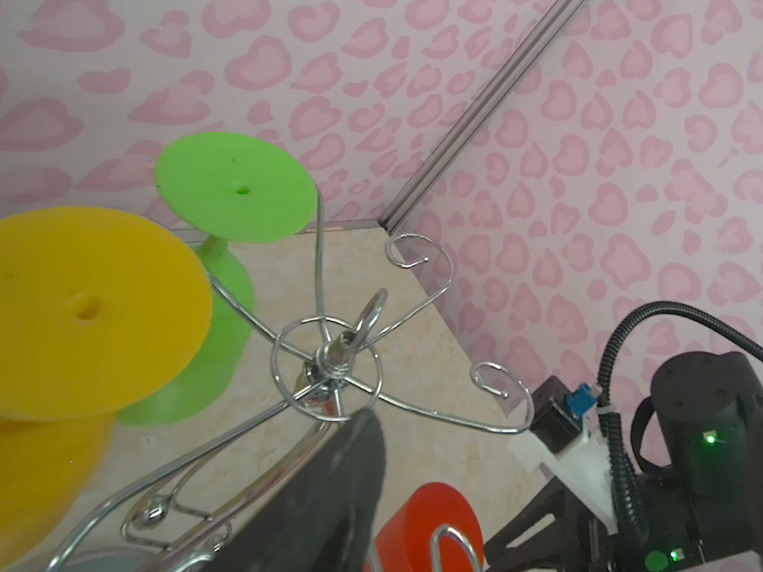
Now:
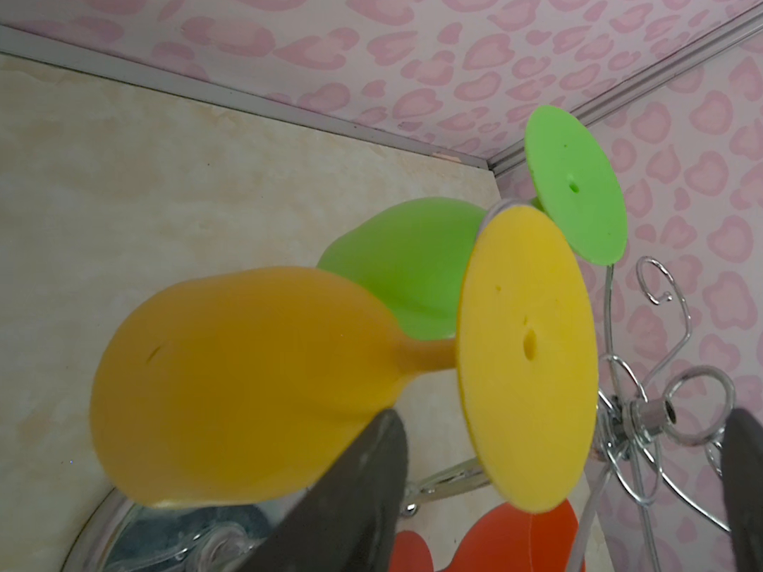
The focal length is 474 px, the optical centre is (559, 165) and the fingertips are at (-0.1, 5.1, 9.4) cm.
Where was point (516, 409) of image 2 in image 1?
[49, 360]
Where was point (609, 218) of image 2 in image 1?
[286, 205]
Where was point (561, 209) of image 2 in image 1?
[212, 213]
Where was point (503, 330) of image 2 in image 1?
[22, 303]
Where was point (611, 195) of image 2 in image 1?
[288, 187]
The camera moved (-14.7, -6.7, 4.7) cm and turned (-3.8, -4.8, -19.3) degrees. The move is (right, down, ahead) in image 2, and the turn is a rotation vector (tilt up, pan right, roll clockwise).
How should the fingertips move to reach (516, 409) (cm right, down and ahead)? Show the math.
Match in image 1: (49, 360)
Lens distortion: small
Corrected for the turn = (49, 360) rotated by (3.8, 4.8, 19.3) degrees = (106, 156)
Disparity in x = 106 - 516 = -410 px
Pixels from centre = 106 - 559 = -453 px
Depth = (focal length × move right - pixels from centre × move ahead) / disparity = (474 × (-14.7) - (-453) × 4.7) / (-410) = (-6967.8 - (-2129.1)) / (-410) = -4838.7 / (-410) = 11.8 cm
Right of the camera ≈ -1.1 cm
Down from the camera ≈ 5.7 cm
From the fingertips = (right, down, depth) - fingertips = (-1.1, 5.7, 11.8) - (-0.1, 5.1, 9.4) = (-1.0, 0.6, 2.4) cm
Between the fingers? no
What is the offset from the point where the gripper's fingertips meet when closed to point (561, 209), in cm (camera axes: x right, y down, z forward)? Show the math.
Match in image 1: (212, 213)
Lens distortion: small
Corrected for the turn = (212, 213) rotated by (3.8, 4.8, 19.3) degrees = (276, 75)
Disparity in x = 276 - 561 = -285 px
Pixels from centre = 276 - 559 = -283 px
Depth = (focal length × move right - pixels from centre × move ahead) / disparity = (474 × (-14.7) - (-283) × 4.7) / (-285) = (-6967.8 - (-1330.1)) / (-285) = -5637.7 / (-285) = 19.8 cm
Right of the camera = (x - centre x) × depth / focal length = (561 - 559) × 19.8 / 474 = 0.1 cm
Down from the camera = (y - centre y) × depth / focal length = (209 - 165) × 19.8 / 474 = 1.8 cm
From the fingertips = (right, down, depth) - fingertips = (0.1, 1.8, 19.8) - (-0.1, 5.1, 9.4) = (0.2, -3.3, 10.4) cm
Between the fingers? no
